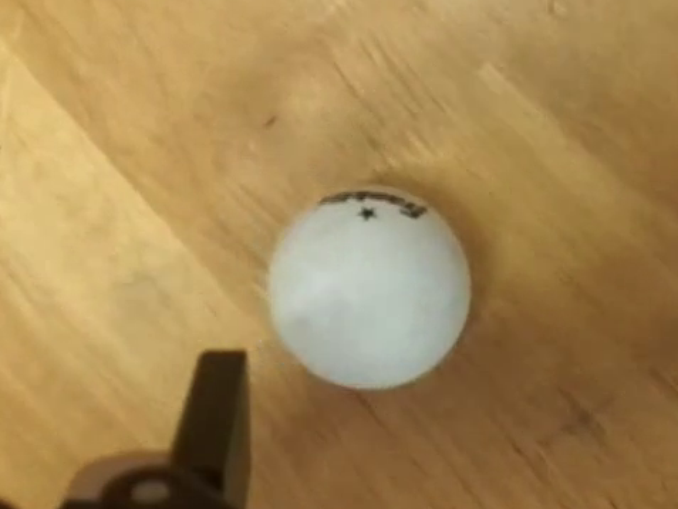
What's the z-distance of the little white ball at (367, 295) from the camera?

0.190 m

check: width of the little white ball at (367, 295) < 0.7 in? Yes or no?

No

